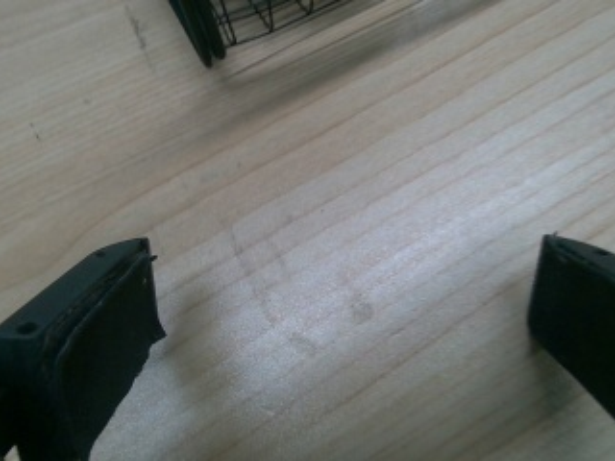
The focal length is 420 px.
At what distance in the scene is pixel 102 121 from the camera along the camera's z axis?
0.132 m

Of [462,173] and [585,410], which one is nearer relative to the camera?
[585,410]

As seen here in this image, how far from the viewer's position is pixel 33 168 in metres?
0.129

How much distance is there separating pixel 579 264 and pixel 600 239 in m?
0.040

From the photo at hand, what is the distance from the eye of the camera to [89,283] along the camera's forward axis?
6.8 centimetres

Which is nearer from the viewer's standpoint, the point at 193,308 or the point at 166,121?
the point at 193,308

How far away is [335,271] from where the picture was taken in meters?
0.109

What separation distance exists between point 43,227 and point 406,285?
10.5 centimetres

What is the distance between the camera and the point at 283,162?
12.1 cm

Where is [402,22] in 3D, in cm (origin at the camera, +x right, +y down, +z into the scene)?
(3.1, -6.8, 13.6)

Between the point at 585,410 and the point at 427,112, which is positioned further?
the point at 427,112

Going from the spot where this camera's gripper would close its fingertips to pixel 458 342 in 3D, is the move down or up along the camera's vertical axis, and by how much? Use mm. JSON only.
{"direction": "down", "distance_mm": 19}

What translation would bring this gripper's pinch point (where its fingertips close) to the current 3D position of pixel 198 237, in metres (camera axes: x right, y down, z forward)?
(-0.037, -0.006, 0.002)

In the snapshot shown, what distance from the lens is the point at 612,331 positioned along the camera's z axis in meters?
0.070

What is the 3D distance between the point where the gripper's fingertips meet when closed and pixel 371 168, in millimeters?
28

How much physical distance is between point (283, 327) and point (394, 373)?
2.9 cm

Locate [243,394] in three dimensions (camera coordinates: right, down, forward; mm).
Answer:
(-16, 40, 100)

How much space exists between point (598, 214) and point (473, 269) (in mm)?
36

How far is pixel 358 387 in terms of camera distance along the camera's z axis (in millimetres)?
98

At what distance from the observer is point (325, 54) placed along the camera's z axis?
0.439 ft

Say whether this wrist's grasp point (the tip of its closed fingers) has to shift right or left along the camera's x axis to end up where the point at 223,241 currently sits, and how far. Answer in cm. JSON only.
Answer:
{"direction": "left", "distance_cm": 3.0}

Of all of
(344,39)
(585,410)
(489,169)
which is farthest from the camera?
(344,39)

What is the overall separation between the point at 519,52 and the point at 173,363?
13.4 cm

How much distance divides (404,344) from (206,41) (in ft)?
0.323

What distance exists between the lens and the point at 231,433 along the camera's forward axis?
9.7cm

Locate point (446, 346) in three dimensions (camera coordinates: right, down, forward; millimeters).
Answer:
(33, 28, 100)

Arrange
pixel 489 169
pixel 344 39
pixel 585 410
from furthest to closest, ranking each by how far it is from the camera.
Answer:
pixel 344 39 → pixel 489 169 → pixel 585 410
